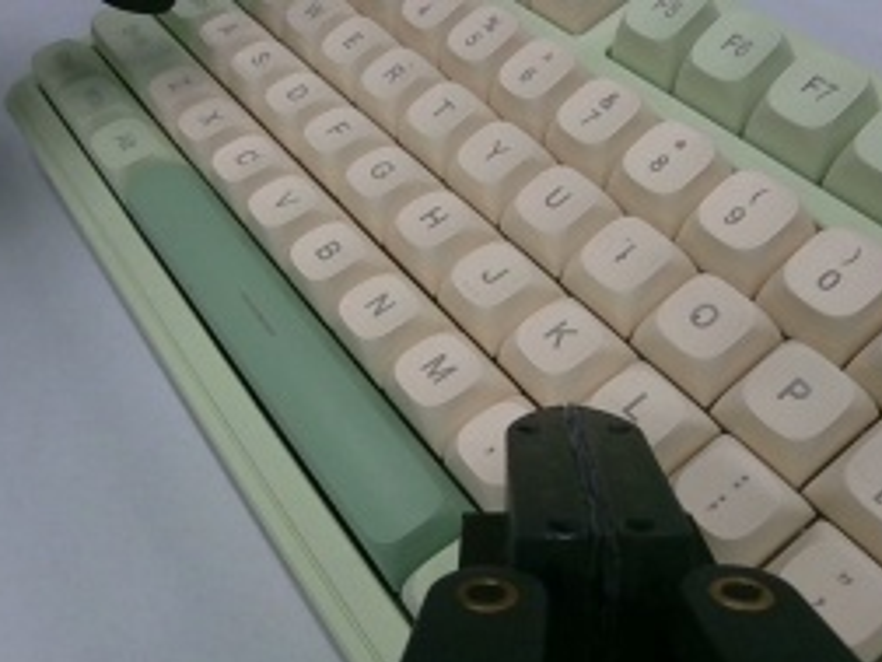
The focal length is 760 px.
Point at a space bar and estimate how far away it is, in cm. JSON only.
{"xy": [400, 502], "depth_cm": 11.9}
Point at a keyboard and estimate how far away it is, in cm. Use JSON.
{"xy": [453, 215], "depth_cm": 14.6}
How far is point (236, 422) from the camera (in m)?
0.139
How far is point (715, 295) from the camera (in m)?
0.124
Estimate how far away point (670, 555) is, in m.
0.070
